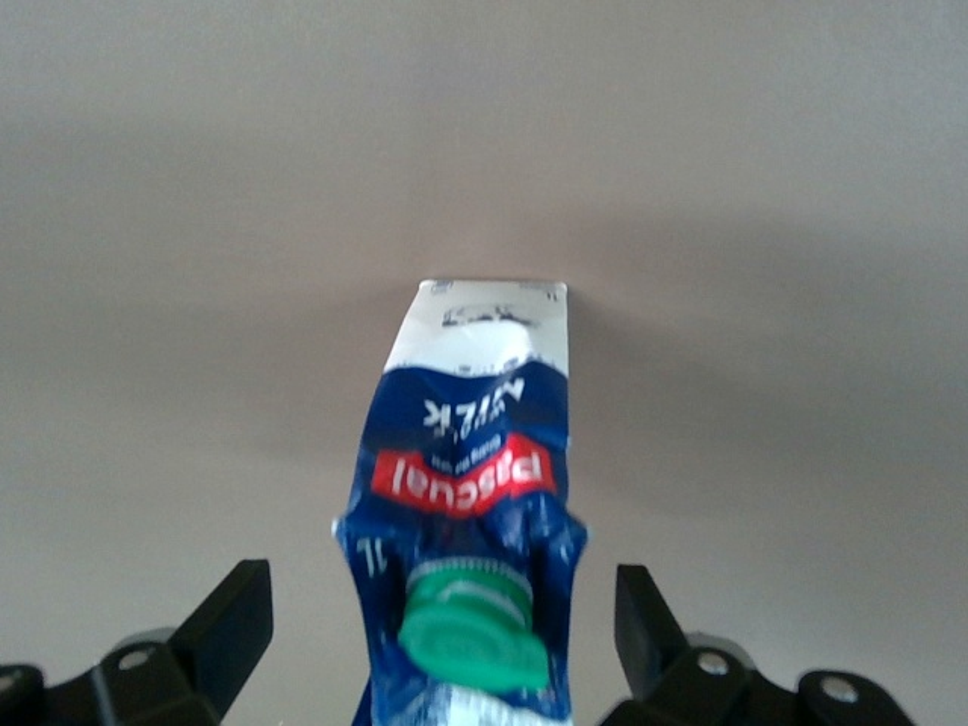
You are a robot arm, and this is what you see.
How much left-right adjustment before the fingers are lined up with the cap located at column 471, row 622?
7 mm right

